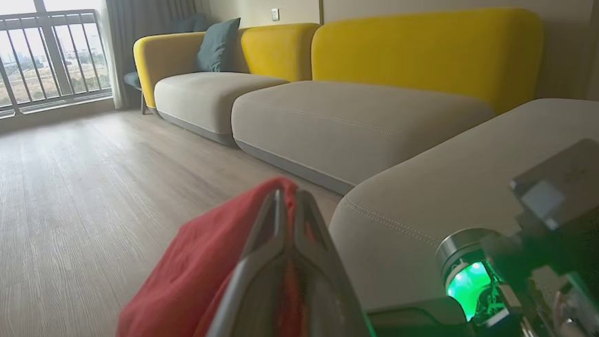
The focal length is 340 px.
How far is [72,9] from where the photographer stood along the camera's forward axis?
9.935ft

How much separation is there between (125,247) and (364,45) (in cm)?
139.1

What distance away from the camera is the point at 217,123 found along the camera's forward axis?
1.917 meters

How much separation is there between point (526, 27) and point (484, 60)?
174 millimetres

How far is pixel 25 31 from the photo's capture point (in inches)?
112.20

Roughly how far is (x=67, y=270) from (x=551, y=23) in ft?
6.476

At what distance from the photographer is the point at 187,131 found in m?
2.400

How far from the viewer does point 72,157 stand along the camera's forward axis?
2.099 meters

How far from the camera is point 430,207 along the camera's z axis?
0.568 meters

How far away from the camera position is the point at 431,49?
141.4cm

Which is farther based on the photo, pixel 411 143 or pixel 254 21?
pixel 254 21

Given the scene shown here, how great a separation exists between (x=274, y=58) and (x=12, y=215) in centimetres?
163.5

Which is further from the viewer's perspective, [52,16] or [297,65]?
[52,16]

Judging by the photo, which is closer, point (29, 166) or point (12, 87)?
point (29, 166)

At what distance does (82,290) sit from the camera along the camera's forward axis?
0.979 m

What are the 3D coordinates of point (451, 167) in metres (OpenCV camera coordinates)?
(0.294, -0.001, 0.651)

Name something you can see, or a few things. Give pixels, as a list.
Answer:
- balcony window [0,51]

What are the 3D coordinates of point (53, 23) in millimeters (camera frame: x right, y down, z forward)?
(-2248, -1322, 2968)
